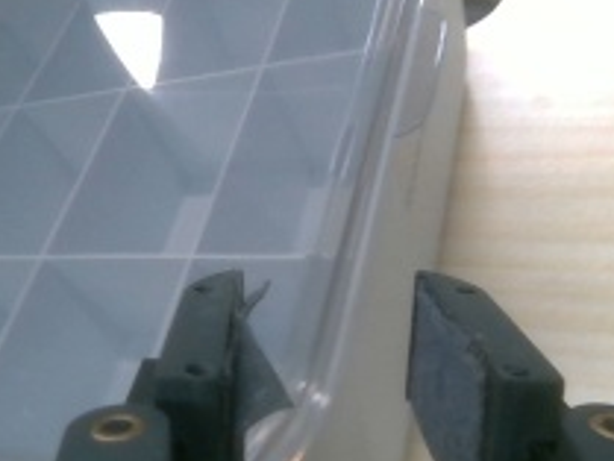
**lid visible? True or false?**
True

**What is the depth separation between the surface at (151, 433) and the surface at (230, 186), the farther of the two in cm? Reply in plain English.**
The surface at (230, 186) sits 11.6 centimetres further back.

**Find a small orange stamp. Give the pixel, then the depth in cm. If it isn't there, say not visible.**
not visible

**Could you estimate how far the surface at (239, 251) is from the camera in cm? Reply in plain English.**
Depth: 16.5 centimetres.

